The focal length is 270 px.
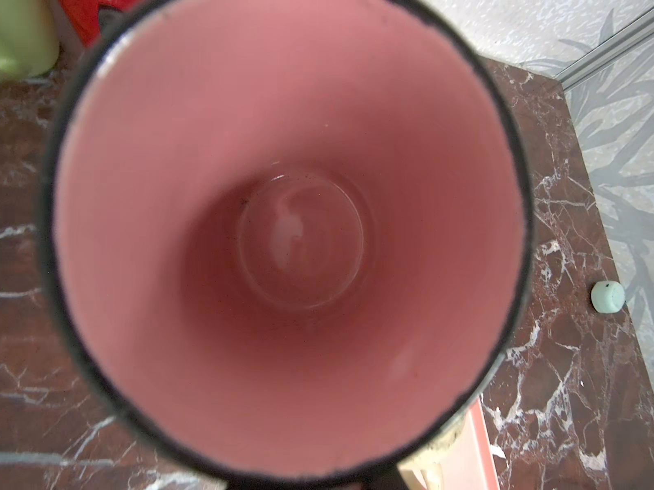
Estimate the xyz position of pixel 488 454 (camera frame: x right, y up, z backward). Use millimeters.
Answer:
(182, -220, -309)

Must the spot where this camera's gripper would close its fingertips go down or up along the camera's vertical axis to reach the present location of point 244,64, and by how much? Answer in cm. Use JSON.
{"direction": "up", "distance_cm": 8.5}

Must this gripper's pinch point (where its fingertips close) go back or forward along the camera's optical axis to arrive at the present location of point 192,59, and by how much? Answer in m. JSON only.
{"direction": "back", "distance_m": 0.042}

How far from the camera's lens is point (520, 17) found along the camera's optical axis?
1.546 feet

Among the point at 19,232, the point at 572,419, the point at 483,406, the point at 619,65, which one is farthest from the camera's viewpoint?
the point at 619,65

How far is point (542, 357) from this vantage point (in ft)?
1.28

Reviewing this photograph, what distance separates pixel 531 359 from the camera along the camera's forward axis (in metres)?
0.38

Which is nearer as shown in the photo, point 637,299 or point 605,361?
point 605,361

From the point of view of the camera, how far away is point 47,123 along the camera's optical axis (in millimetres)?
224

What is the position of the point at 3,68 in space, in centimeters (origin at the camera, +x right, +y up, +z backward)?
(-23.7, 12.1, -20.1)

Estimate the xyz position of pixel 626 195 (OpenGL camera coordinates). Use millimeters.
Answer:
(593, 92, -544)

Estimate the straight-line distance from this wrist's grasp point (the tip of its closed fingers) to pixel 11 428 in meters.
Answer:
0.23

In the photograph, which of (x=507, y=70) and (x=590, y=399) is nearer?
(x=590, y=399)

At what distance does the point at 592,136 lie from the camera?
58.7 centimetres

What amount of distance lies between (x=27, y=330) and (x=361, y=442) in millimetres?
260

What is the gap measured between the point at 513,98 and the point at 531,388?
453mm

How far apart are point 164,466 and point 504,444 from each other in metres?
0.37

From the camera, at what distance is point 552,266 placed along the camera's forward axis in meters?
0.44

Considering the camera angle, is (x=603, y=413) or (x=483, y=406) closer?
(x=483, y=406)

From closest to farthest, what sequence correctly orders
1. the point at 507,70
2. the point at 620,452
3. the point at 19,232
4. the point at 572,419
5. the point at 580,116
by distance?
the point at 19,232 < the point at 572,419 < the point at 620,452 < the point at 507,70 < the point at 580,116

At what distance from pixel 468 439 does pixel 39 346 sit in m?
0.41

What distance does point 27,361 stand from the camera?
0.630 ft

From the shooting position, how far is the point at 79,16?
201 millimetres

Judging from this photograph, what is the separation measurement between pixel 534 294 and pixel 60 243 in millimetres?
514

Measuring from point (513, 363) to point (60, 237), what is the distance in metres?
0.46

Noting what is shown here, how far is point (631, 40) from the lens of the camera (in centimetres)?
51.0

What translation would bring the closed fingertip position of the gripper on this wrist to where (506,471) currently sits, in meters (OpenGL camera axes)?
(0.214, -0.201, -0.233)
